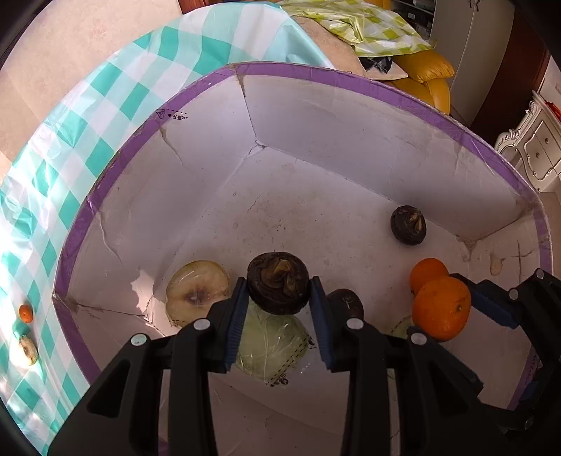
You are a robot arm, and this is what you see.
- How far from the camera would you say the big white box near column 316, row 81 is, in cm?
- 13.6 cm
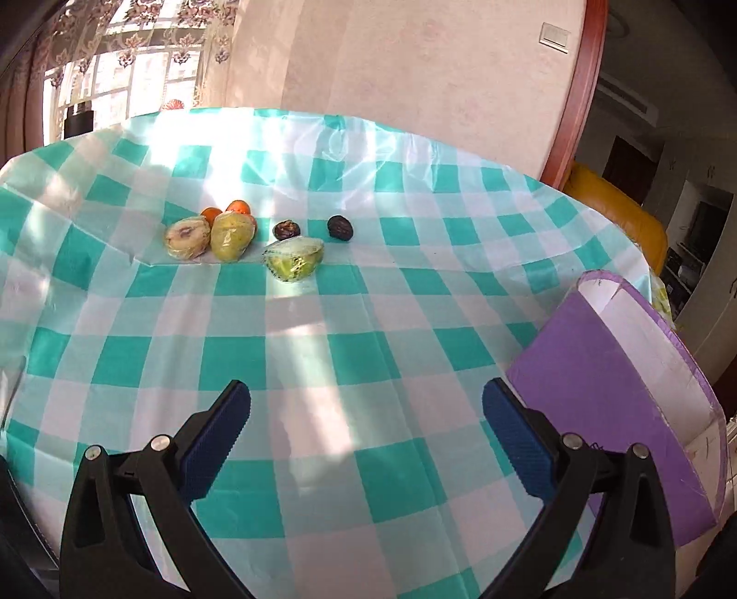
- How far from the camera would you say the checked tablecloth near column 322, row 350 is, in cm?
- 24.4 cm
